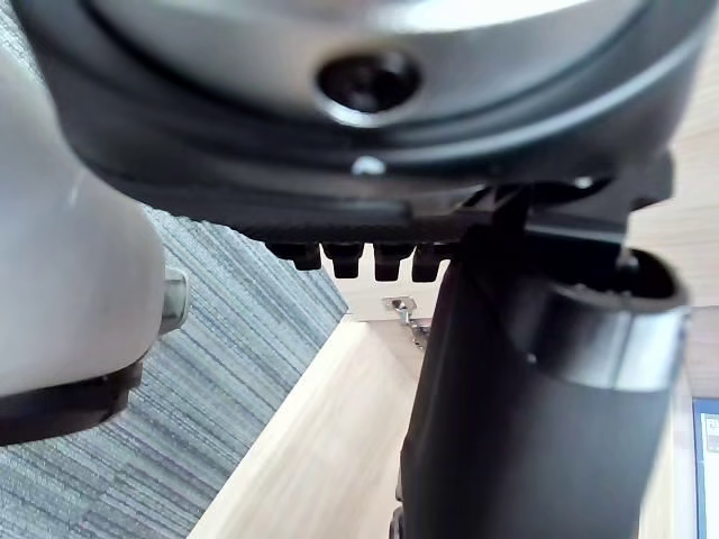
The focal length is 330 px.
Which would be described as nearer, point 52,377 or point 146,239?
point 52,377

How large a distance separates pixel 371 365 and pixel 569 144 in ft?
1.676

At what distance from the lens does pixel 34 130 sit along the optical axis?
86mm

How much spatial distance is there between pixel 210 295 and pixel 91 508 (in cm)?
25.7

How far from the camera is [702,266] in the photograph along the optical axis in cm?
23.8

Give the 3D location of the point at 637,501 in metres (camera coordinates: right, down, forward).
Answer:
(0.044, 0.035, 0.055)

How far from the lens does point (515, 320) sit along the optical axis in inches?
1.96

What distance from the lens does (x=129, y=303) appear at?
124 millimetres

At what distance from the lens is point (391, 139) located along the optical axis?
1.98 inches

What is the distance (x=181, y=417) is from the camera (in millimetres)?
417

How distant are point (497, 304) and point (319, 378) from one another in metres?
0.487

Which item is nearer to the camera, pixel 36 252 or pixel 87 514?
pixel 36 252

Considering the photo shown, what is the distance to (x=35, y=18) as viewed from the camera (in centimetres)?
4.1

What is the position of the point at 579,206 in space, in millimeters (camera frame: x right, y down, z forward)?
(35, -14, 58)

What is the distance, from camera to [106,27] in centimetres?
4.2

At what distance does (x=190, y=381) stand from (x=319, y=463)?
203 millimetres

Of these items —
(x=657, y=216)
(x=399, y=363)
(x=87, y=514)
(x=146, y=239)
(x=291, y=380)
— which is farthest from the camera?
(x=399, y=363)

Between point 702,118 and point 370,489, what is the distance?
55.8 cm

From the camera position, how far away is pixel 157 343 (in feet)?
1.334

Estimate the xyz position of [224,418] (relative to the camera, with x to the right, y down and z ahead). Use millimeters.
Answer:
(-201, 172, 450)

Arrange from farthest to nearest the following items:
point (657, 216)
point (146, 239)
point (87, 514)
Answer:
point (87, 514) → point (657, 216) → point (146, 239)

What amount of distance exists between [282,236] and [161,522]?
0.479 metres
